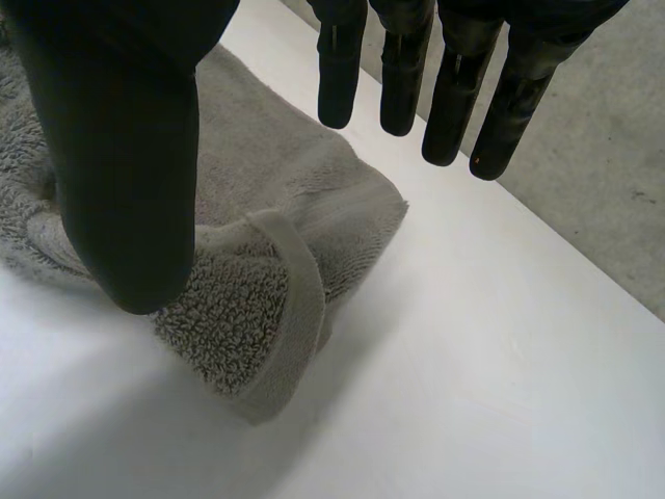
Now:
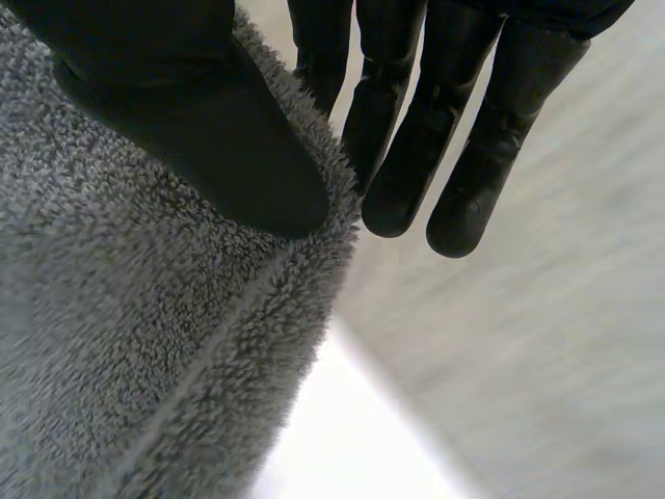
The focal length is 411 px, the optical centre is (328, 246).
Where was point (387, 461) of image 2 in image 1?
[461, 187]
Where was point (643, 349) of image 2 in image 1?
out of view
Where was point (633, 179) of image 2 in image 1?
out of view
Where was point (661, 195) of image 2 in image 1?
out of view
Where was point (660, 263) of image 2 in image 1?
out of view
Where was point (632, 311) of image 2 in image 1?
out of view
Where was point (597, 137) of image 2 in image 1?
out of view
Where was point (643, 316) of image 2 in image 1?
out of view
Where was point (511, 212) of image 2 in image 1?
out of view
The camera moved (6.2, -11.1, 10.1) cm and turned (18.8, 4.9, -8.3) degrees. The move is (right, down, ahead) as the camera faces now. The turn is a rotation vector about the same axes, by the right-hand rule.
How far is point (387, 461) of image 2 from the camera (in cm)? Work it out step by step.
Match in image 1: (461, 187)
Lens distortion: small
With the camera's turn undone = (461, 187) rotated by (-18.8, -4.9, 8.3) degrees = (422, 340)
Shift in y = 340 - 461 = -121 px
Pixels from centre = 340 - 246 = 94 px
Depth = (focal length · move down - pixels from centre · move ahead) / shift = (411 · (-11.1) - 94 · 10.1) / (-121) = (-4562.1 - 949.4) / (-121) = -5511.5 / (-121) = 45.5 cm
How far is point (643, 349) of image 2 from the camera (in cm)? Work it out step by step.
Match in image 1: out of view, so can't triangulate
Depth ≈ 44.9 cm
